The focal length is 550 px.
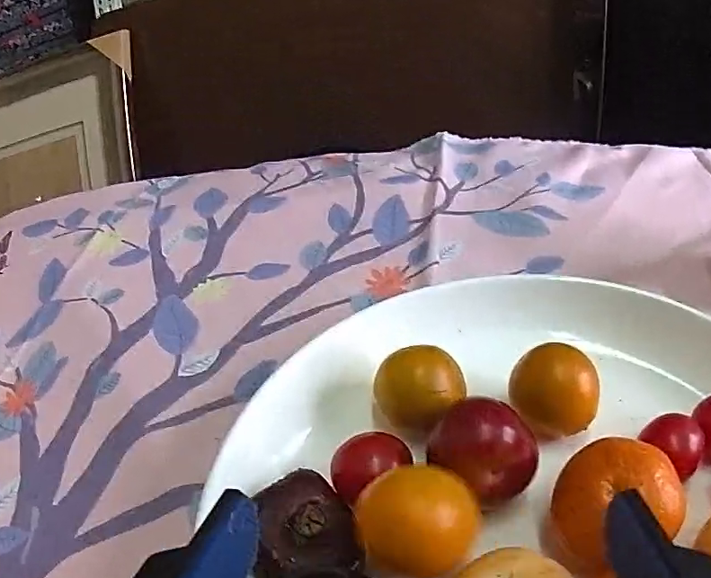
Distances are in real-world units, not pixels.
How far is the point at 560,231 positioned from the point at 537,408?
18.1 centimetres

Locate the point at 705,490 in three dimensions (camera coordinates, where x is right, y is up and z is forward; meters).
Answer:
(0.139, -0.078, 0.178)

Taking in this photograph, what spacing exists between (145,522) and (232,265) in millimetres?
185

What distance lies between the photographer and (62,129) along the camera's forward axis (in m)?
0.925

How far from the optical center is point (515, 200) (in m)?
0.381

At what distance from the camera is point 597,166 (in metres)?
0.422

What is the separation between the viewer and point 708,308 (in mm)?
279

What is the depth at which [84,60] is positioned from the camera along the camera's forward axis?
88.3 cm

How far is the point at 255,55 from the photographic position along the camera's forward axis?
36.66 inches

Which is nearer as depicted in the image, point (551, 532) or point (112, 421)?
point (551, 532)

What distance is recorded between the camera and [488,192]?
39.3cm

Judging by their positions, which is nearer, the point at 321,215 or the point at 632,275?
the point at 632,275

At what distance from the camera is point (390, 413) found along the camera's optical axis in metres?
0.209

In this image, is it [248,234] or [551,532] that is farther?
[248,234]

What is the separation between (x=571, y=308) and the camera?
25.0cm

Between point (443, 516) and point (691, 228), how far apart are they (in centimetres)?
31.0

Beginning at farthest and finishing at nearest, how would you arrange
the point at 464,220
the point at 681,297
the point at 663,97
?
the point at 663,97 > the point at 464,220 > the point at 681,297

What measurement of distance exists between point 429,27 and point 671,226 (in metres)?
0.702

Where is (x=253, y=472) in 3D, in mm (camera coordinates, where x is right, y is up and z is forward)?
(-38, -65, 190)

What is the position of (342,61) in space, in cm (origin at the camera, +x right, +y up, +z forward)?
(-3.3, 40.9, 93.8)

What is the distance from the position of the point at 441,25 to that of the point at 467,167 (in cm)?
60.1

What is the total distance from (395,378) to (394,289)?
0.111m

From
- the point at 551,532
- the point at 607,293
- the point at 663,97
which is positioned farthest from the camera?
the point at 663,97
